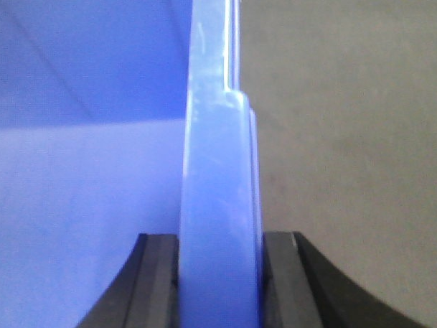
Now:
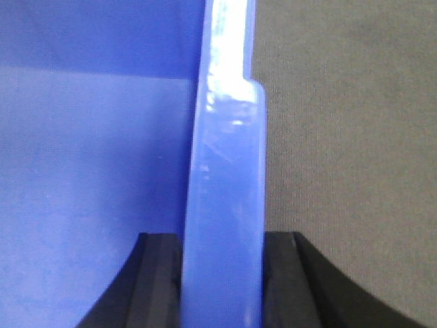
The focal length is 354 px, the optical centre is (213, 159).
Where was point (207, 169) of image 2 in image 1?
moved
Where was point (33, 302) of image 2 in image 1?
hidden
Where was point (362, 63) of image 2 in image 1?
[344, 167]
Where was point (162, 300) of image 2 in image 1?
on the gripper
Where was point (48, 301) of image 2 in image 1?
hidden
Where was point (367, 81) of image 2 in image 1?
[348, 179]
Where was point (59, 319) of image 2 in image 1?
hidden
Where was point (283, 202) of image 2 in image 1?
hidden
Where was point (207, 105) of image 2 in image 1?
moved
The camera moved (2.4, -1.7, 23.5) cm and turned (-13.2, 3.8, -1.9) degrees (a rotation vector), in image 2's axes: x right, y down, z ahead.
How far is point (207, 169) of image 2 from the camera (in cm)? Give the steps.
In image 1: it moved, so can't triangulate
Estimated depth ≈ 10.8 cm
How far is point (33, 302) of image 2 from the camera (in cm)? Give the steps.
In image 1: hidden, so can't triangulate
Estimated depth ≈ 24.9 cm
